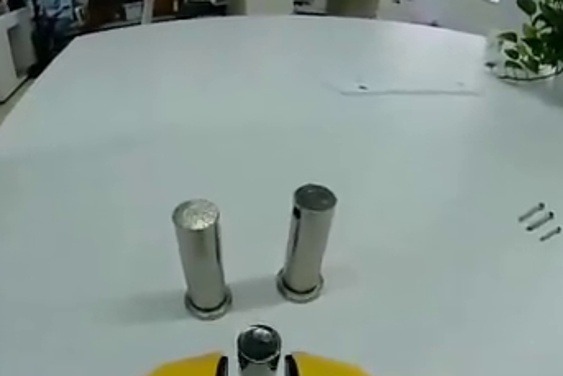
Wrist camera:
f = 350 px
To grasp the metal pin seen at column 197, row 217, the gripper must open about 1.8 centimeters.
